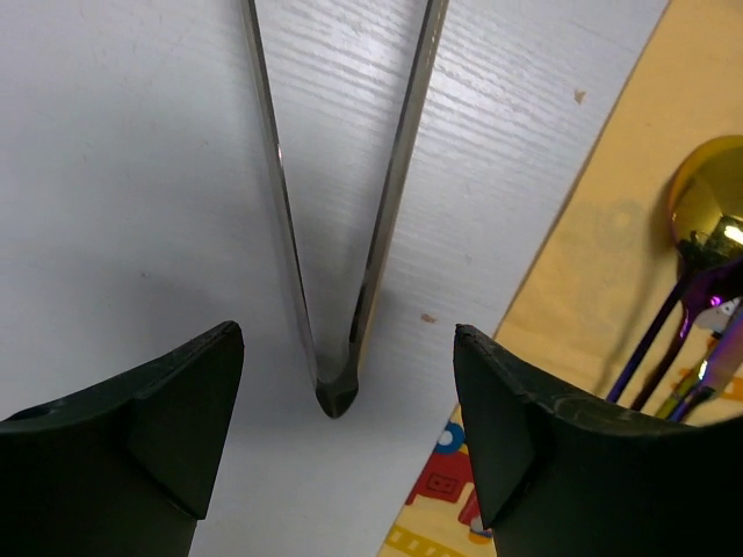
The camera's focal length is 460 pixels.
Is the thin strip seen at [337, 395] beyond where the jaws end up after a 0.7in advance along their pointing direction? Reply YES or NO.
NO

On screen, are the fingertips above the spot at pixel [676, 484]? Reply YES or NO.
YES

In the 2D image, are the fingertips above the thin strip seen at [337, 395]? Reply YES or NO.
YES

